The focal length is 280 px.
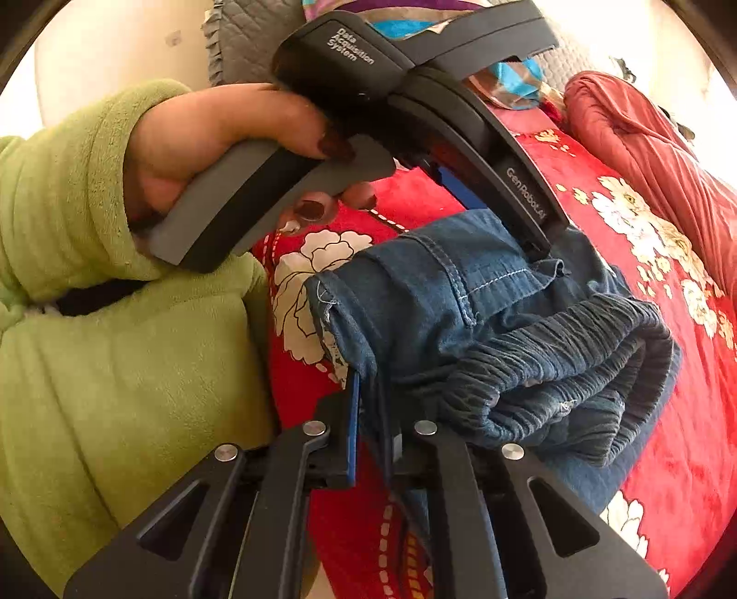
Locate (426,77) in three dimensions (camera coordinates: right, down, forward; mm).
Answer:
(19, -72, 68)

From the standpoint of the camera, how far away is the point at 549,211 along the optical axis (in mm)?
89

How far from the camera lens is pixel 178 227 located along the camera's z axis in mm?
107

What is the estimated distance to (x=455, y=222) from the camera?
5.98 inches

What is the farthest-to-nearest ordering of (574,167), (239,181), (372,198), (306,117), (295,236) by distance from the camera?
(574,167) > (295,236) > (372,198) > (239,181) > (306,117)

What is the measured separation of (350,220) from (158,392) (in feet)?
0.564

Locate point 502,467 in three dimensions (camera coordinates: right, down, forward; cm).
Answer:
(3.7, 4.5, 6.0)

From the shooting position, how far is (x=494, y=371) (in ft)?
0.327

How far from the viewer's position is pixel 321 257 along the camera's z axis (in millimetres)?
184

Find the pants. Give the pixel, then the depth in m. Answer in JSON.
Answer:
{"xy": [438, 286], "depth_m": 0.123}

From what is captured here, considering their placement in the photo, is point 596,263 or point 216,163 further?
point 596,263

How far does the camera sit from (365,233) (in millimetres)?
198

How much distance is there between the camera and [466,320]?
0.119m

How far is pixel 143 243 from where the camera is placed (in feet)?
0.344

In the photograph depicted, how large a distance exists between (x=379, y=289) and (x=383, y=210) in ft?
0.367

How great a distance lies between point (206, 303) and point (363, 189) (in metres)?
0.107

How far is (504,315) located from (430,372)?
0.046 metres

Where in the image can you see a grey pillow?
[249, 41]

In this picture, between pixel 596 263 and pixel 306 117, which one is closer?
pixel 306 117
